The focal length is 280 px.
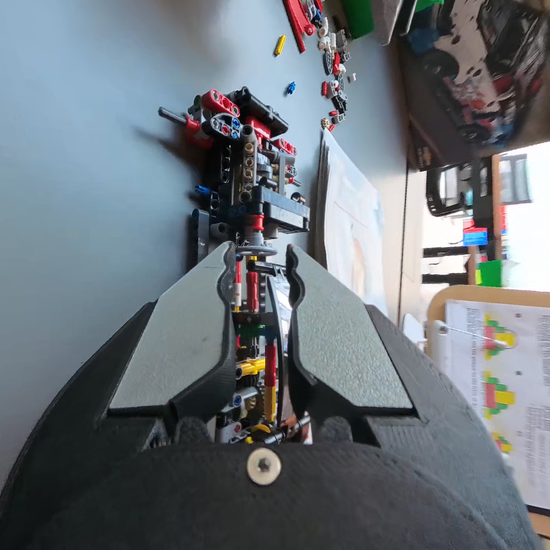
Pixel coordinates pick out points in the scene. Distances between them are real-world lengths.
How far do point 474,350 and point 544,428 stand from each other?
0.125 metres

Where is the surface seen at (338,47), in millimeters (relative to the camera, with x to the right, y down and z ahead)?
(70, -258, 320)

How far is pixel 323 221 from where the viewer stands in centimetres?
27.6

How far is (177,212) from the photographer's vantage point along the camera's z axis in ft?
0.520

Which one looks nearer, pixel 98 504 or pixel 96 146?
pixel 98 504

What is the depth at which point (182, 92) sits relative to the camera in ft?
0.531

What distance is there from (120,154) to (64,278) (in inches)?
2.57

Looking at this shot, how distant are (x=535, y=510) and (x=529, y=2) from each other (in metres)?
0.733

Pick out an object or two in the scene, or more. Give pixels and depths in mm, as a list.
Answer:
- dark cardboard set box [491,49]: 496 mm

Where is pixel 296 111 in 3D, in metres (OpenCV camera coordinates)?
(0.018, -0.151, 0.258)

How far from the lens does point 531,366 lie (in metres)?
0.420

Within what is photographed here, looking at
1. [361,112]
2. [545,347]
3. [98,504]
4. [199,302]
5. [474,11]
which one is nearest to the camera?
[98,504]

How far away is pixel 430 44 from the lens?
527 mm

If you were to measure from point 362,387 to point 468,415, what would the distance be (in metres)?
0.023

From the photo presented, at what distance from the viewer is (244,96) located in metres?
0.163

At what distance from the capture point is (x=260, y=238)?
0.149 metres

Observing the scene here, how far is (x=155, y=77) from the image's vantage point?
0.149 metres

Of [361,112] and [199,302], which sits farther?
[361,112]
